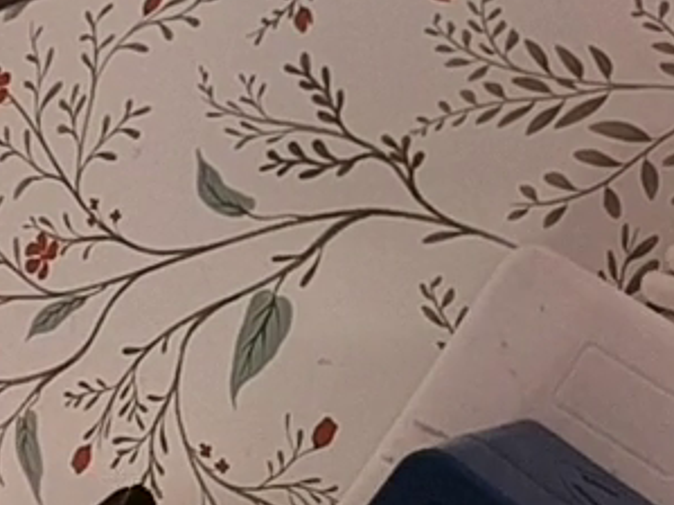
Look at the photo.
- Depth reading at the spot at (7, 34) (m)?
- 0.278 m
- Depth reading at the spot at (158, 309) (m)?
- 0.224 m
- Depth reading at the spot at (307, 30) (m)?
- 0.219 m
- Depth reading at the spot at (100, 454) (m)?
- 0.225 m
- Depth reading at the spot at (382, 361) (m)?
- 0.193 m
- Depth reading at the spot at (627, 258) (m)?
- 0.171 m
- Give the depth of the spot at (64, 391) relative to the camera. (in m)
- 0.234 m
